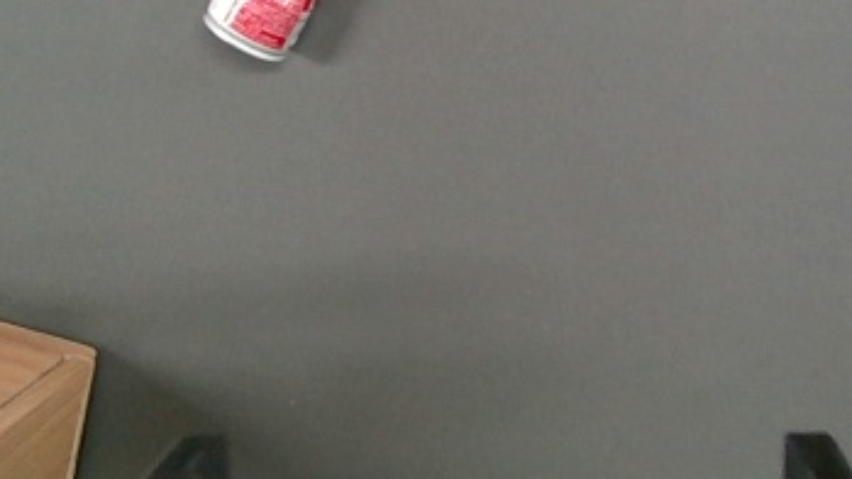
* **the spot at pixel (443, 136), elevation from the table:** 0 centimeters.
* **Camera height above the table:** 59 centimeters.
